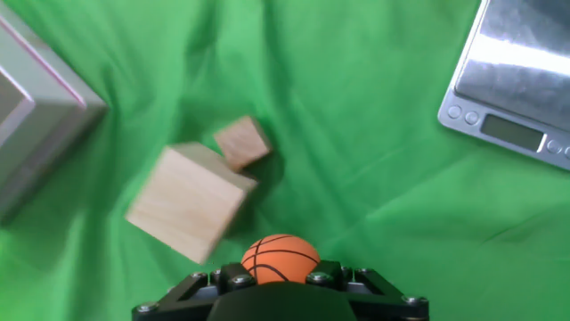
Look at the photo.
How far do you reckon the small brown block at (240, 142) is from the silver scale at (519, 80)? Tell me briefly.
Close to 20.0 centimetres.
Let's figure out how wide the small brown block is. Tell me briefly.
Somewhere near 3.2 centimetres.
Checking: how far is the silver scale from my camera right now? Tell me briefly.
It's roughly 28.2 centimetres from the lens.
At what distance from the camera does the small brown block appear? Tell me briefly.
Close to 28.9 centimetres.
